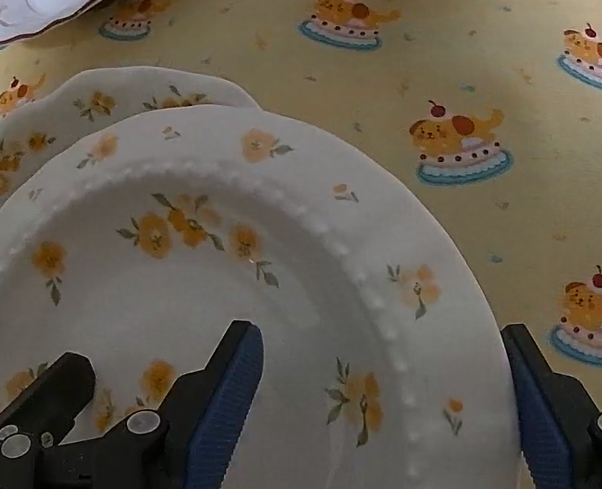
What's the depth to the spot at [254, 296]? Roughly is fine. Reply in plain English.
The camera is separated from the spot at [254, 296] by 138 mm.
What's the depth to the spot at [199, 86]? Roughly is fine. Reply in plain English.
The camera is separated from the spot at [199, 86] by 151 mm.
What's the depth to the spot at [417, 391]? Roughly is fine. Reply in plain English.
The camera is separated from the spot at [417, 391] by 97 mm.
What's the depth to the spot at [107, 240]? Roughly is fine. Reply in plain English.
The camera is separated from the spot at [107, 240] by 146 mm.
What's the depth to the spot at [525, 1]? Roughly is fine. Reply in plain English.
The camera is separated from the spot at [525, 1] by 175 mm.
